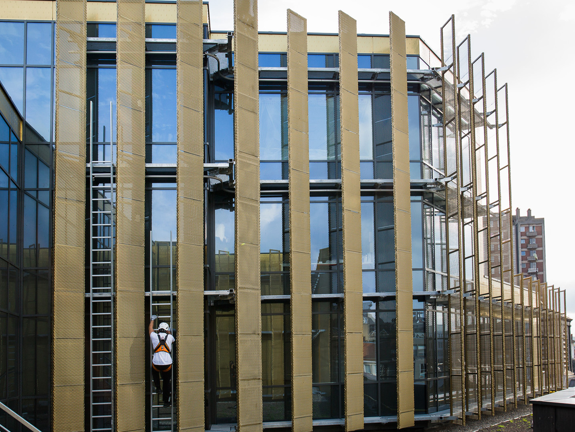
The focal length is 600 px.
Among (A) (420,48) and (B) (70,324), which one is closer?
(B) (70,324)

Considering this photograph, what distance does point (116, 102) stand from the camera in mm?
15327

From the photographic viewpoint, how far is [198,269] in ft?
49.3

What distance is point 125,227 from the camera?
48.6 feet

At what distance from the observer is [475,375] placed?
58.8 feet

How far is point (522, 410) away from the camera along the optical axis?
2033cm

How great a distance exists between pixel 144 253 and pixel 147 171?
2173 mm

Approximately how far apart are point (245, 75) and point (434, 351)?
927 cm

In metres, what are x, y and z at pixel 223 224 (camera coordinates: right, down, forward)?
(-1.73, 0.22, 16.38)

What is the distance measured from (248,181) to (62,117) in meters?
4.90

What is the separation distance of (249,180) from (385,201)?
4.18m

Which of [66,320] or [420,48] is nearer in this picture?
[66,320]

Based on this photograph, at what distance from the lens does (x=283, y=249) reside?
54.1 feet

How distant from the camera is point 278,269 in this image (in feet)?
53.7

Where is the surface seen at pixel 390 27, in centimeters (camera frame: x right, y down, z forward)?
(293, -533, 1701)

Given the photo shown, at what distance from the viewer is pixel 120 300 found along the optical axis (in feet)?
47.7

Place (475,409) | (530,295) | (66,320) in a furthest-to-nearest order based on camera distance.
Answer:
(530,295), (475,409), (66,320)

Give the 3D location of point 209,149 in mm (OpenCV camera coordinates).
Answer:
(-2140, -1815, 16449)

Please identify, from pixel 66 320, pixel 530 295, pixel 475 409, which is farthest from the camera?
pixel 530 295

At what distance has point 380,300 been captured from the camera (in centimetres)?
1667

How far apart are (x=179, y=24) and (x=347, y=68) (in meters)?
4.68

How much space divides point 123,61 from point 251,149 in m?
3.93

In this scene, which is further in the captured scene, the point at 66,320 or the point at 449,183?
the point at 449,183
